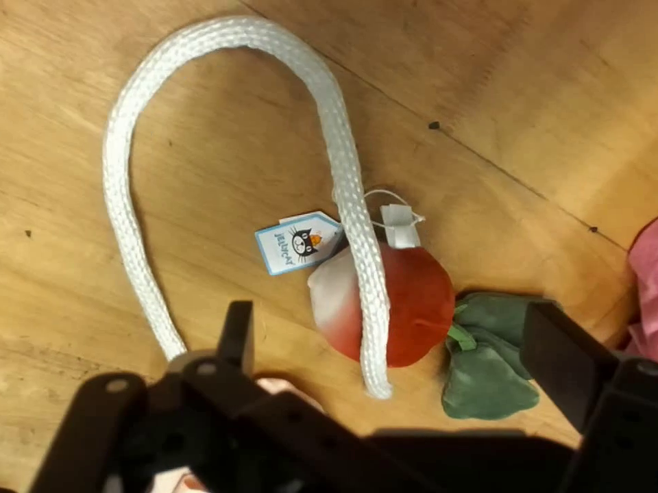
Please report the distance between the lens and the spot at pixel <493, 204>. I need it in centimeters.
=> 32.6 centimeters.
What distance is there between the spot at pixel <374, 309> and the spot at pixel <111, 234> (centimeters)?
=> 15.4 centimeters.
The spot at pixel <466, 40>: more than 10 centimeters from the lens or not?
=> Yep.
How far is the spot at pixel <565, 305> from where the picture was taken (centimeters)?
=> 38.2 centimeters.
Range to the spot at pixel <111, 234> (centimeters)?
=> 28.0 centimeters.
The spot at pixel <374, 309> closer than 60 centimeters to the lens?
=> Yep.
